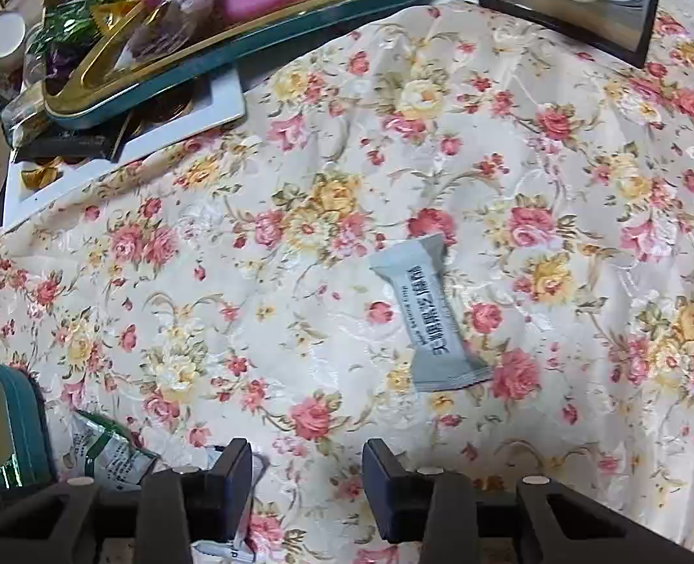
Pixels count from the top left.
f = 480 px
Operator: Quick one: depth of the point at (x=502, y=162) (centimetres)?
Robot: 26.6 centimetres.
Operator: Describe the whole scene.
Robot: A pale cloth printed with pink and yellow flowers covers the surface, and a small pale packet lies near the middle of it. More wrapped items sit in a gold-rimmed tray at the top left and near the bottom left. Black gripper fingers reach in from the bottom edge.
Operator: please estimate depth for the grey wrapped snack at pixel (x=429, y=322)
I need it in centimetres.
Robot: The grey wrapped snack at pixel (x=429, y=322) sits about 22.9 centimetres away.
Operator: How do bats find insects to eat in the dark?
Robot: Many bats make high-pitched calls and listen for the echoes.
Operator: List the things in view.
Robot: floral cloth, wrapped snacks, trays, black gripper fingers
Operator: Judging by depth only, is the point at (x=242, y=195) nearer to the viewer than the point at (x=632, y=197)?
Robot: No.
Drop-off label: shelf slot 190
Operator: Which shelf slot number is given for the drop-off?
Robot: 190
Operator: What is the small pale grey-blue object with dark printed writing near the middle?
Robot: A wrapped snack
